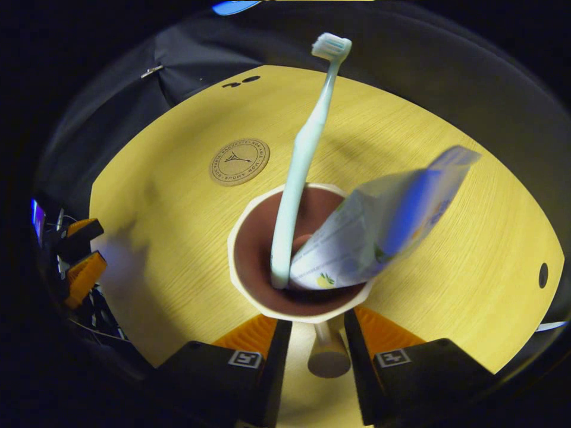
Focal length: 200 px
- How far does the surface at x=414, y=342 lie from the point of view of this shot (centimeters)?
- 5.8 cm.
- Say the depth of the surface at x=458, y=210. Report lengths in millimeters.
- 155 mm.
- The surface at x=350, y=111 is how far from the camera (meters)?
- 0.259 m.
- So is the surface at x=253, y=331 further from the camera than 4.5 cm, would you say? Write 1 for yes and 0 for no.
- 1
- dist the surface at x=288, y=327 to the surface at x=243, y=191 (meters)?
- 0.177 m.
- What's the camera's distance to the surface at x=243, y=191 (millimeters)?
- 228 mm.
